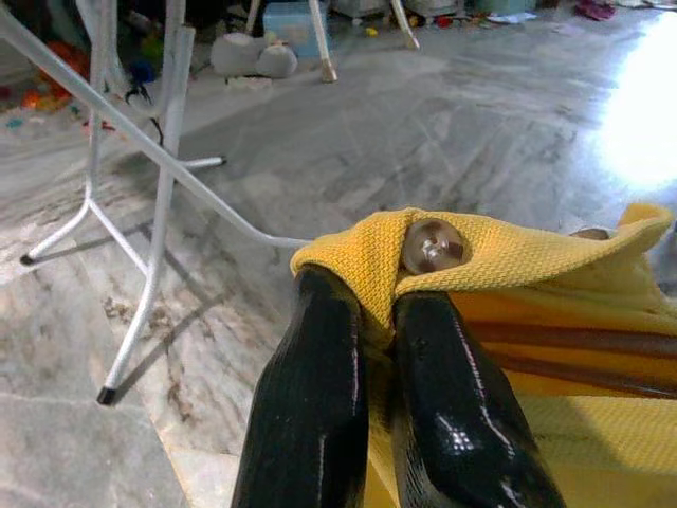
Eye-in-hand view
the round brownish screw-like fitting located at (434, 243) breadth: 12 mm
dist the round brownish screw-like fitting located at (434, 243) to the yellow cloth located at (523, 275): 18 mm
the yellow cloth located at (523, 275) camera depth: 82 mm
